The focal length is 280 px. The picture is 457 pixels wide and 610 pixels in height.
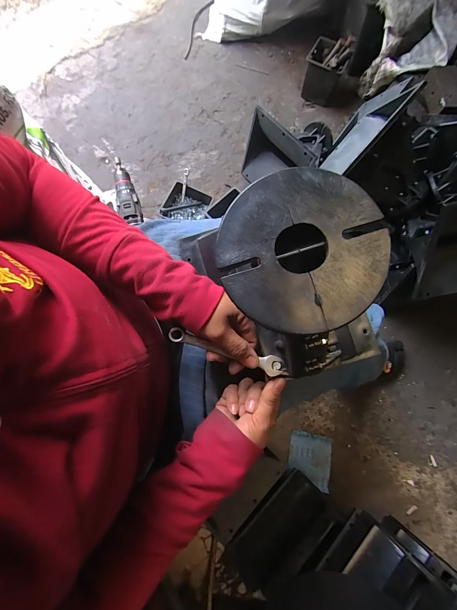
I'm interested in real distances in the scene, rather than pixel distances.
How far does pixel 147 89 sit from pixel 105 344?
3.955 ft

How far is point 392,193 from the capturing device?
2.507 ft

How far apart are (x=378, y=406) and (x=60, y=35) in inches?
73.41

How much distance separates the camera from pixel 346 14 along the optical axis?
3.577 ft

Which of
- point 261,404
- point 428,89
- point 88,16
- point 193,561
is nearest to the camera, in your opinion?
point 261,404

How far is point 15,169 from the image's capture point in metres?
0.264

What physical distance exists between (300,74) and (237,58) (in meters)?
0.255

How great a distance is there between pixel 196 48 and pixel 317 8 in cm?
48.2

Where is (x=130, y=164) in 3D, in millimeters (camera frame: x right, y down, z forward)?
(-343, -491, 979)

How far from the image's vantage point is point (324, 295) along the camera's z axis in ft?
0.616

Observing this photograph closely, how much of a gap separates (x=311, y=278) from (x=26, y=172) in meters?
0.297

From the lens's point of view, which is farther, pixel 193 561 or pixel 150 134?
pixel 150 134

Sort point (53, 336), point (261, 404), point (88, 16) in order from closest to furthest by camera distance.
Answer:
1. point (53, 336)
2. point (261, 404)
3. point (88, 16)

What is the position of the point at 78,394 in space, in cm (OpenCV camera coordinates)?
(-10.7, 6.4, 20.0)

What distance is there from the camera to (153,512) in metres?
0.295

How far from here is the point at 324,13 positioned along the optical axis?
108.9cm

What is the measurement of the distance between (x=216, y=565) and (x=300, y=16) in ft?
5.917

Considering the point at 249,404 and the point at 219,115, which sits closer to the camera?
the point at 249,404

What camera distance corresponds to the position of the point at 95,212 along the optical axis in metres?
0.300

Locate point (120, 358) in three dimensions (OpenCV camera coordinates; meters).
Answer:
(-0.090, 0.044, 0.233)

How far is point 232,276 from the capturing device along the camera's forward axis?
0.194 meters

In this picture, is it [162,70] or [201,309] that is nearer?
[201,309]

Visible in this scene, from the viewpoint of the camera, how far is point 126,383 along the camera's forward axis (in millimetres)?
232
